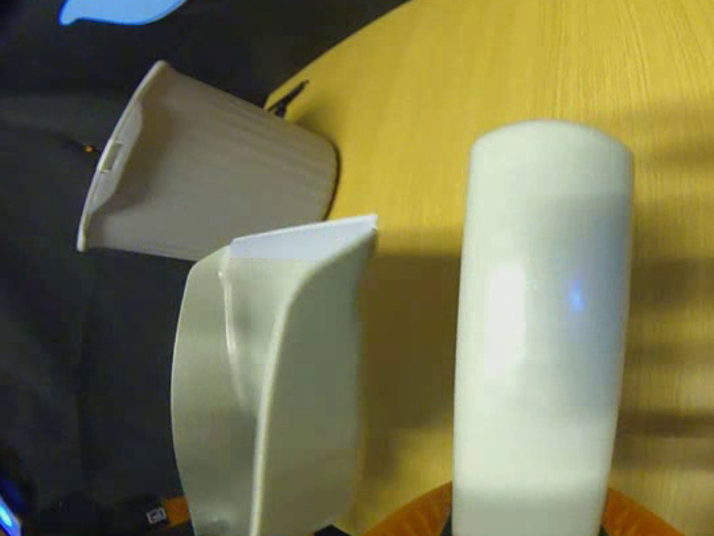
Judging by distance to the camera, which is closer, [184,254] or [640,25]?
[640,25]

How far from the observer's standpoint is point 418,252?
0.354 meters

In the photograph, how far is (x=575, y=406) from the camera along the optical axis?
2.92 inches

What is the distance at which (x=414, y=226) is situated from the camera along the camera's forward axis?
367 millimetres

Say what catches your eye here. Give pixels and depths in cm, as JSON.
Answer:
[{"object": "white-backed broom", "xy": [538, 339], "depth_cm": 7.7}]

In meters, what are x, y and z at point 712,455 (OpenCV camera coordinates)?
(0.176, 0.110, 0.139)

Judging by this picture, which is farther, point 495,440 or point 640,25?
point 640,25

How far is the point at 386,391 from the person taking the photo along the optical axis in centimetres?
34.3

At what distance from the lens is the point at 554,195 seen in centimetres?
7.8

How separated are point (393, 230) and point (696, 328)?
272 mm

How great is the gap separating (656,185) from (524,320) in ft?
0.691

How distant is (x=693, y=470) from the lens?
0.145 m

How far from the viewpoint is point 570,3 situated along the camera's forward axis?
0.322 meters

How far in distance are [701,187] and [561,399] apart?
21.2cm

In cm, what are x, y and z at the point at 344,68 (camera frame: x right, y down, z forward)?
(-4.9, -36.5, 62.6)

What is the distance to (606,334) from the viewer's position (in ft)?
0.245

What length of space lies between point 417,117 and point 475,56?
98mm

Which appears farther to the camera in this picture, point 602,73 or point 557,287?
point 602,73
